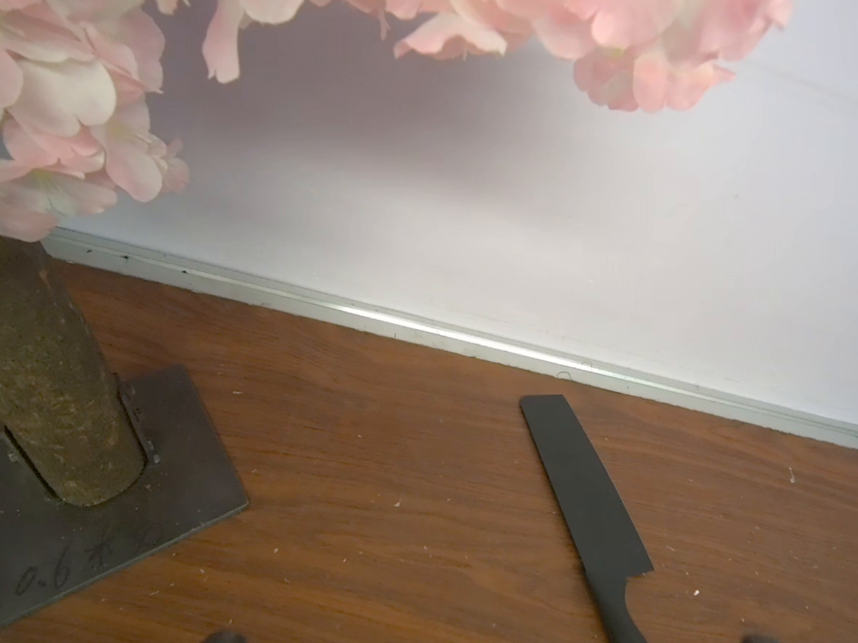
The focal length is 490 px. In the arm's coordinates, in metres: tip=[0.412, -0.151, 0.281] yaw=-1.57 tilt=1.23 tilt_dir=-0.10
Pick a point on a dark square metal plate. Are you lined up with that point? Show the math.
Dark square metal plate: pixel (48, 543)
Going straight down, the gripper lands: below the picture
Offset right in the picture ≈ -0.215 m
Offset up in the picture ≈ 0.102 m
Picture right, in the arm's axes = (cos(yaw), sin(yaw)) = (cos(-1.57), sin(-1.57)) = (0.001, -1.000)
Picture up, in the arm's axes = (-sin(yaw), cos(yaw)) = (1.000, 0.001)
Move = offset right × picture right + offset up × picture up = -0.215 × (0.001, -1.000) + 0.102 × (1.000, 0.001) = (0.102, 0.215) m
Goal = tip + move = (0.412, -0.151) + (0.102, 0.215) = (0.514, 0.064) m
Distance to move = √(0.102² + 0.215²) = 0.238 m
Lined up (within 0.02 m)? 0.238 ≥ 0.02, so no
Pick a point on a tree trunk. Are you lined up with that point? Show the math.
Tree trunk: pixel (4, 321)
Going straight down, the gripper lands: below the picture
Offset right in the picture ≈ -0.192 m
Offset up in the picture ≈ 0.128 m
Picture right, in the arm's axes = (cos(yaw), sin(yaw)) = (cos(-1.57), sin(-1.57)) = (0.001, -1.000)
Picture up, in the arm's axes = (-sin(yaw), cos(yaw)) = (1.000, 0.001)
Move = offset right × picture right + offset up × picture up = -0.192 × (0.001, -1.000) + 0.128 × (1.000, 0.001) = (0.128, 0.192) m
Goal = tip + move = (0.412, -0.151) + (0.128, 0.192) = (0.540, 0.041) m
Distance to move = √(0.128² + 0.192²) = 0.231 m
Lined up (within 0.02 m)? 0.231 ≥ 0.02, so no
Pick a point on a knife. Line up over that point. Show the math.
Knife: pixel (608, 543)
Going straight down, the gripper lands: below the picture
Offset right in the picture ≈ 0.171 m
Offset up in the picture ≈ 0.140 m
Picture right, in the arm's axes = (cos(yaw), sin(yaw)) = (cos(-1.57), sin(-1.57)) = (0.001, -1.000)
Picture up, in the arm's axes = (-sin(yaw), cos(yaw)) = (1.000, 0.001)
Move = offset right × picture right + offset up × picture up = 0.171 × (0.001, -1.000) + 0.140 × (1.000, 0.001) = (0.140, -0.171) m
Goal = tip + move = (0.412, -0.151) + (0.140, -0.171) = (0.552, -0.322) m
Distance to move = √(0.140² + (-0.171)²) = 0.221 m
Lined up already (within 0.02 m)? 0.221 ≥ 0.02, so no
